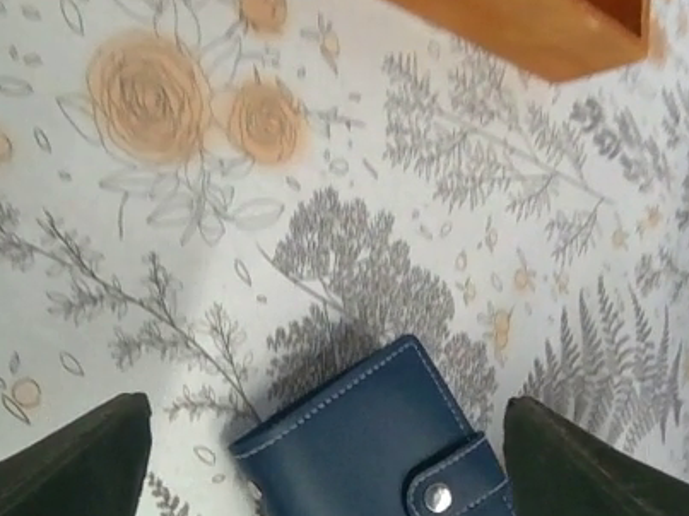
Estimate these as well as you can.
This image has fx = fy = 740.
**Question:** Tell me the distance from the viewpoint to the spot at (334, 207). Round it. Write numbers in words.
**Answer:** Twenty-seven centimetres

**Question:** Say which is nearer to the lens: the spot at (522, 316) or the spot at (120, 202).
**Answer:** The spot at (120, 202)

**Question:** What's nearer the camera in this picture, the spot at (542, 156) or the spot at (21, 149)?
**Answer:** The spot at (21, 149)

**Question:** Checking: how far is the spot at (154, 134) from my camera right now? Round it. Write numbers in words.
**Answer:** Twenty-two centimetres

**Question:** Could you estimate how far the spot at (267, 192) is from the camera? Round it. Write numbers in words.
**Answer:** Twenty-five centimetres

